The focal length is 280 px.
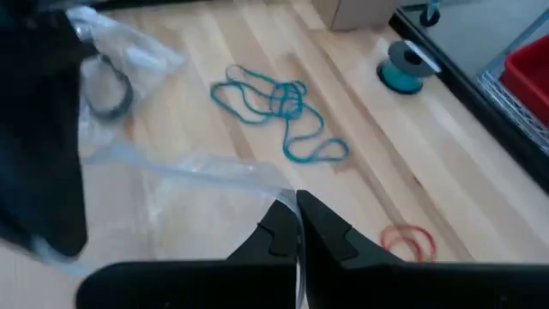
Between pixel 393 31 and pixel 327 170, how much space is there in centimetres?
29.3

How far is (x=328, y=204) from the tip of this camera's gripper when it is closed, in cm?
17.1

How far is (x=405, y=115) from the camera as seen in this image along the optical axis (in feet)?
1.149

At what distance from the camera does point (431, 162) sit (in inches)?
12.49

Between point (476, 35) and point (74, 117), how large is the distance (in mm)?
2389

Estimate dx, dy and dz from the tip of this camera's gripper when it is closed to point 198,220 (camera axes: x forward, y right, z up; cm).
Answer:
(13.6, -7.7, -4.1)

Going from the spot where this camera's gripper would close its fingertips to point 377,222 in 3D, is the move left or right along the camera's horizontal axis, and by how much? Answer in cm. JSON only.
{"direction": "right", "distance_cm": 9.0}

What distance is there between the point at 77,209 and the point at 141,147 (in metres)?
0.182

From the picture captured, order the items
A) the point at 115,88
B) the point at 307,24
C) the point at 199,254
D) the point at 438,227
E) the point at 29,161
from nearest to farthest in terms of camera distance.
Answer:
the point at 29,161, the point at 199,254, the point at 438,227, the point at 115,88, the point at 307,24

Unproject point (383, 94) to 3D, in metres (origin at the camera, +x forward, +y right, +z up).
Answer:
(0.363, 0.143, 0.076)

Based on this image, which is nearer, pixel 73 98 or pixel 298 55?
pixel 73 98

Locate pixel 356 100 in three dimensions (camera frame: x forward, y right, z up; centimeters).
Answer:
(35.0, 10.4, 6.6)

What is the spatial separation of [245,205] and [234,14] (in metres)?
0.291

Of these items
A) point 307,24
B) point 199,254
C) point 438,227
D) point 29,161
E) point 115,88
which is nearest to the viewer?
point 29,161

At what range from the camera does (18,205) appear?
0.084 metres

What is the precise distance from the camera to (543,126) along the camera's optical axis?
1163mm

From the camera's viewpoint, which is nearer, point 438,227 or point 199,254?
point 199,254

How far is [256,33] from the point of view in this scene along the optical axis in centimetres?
38.9

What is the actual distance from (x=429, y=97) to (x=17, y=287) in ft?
1.530

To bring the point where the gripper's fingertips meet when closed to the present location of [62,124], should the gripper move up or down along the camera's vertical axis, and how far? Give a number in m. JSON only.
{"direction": "up", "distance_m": 0.029}

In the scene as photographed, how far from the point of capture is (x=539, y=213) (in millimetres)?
302

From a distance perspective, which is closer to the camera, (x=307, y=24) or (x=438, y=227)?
(x=438, y=227)

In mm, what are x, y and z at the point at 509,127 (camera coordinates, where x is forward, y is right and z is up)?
(344, 294, 32)

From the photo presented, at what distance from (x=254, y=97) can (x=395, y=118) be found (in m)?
0.177

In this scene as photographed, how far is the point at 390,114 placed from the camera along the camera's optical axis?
0.346 meters

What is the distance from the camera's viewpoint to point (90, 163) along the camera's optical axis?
0.843 feet

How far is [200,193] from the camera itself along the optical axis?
258 millimetres
